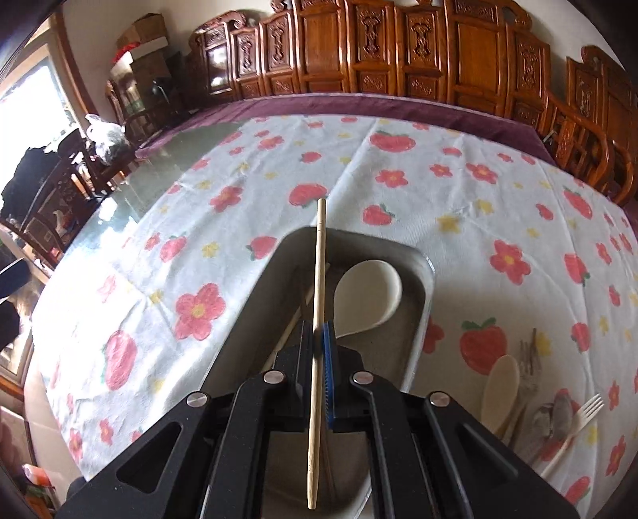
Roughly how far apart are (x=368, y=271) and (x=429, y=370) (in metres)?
0.097

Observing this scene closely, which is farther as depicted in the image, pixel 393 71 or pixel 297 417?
pixel 393 71

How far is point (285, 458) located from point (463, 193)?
354 mm

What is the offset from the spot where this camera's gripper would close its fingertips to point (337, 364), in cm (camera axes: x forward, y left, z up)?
(-4.0, -0.7, 0.0)

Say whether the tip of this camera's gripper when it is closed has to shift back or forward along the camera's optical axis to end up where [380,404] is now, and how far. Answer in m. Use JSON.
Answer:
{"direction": "back", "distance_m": 0.063}

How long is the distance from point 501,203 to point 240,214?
35.7cm

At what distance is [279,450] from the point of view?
151 mm

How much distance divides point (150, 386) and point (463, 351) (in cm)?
30.2

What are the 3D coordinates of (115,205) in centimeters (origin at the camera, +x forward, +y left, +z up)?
(46.1, 52.3, 16.7)

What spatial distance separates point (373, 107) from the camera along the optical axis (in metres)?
0.746

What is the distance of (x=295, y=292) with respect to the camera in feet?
0.737

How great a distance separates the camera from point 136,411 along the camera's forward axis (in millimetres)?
175

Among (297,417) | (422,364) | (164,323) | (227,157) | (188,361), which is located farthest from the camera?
(227,157)

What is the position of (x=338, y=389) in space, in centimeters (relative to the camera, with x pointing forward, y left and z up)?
(7.6, -0.7, -4.1)

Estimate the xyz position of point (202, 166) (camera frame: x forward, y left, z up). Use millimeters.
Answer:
(436, 238, 212)

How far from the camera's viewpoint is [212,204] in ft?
1.119

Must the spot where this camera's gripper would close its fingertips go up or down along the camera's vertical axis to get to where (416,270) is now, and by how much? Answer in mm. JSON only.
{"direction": "up", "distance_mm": 36}

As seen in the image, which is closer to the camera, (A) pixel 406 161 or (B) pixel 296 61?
(A) pixel 406 161

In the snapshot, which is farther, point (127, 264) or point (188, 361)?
point (127, 264)

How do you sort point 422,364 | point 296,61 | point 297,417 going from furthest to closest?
point 296,61 > point 422,364 > point 297,417

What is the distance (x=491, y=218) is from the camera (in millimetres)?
245

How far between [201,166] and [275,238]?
304 mm

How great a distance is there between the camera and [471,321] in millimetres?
184

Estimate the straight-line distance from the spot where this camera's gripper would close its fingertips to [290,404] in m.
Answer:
0.060

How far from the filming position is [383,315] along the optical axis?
182mm

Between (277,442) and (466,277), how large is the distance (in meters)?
0.224

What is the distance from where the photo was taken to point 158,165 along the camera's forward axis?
525 mm
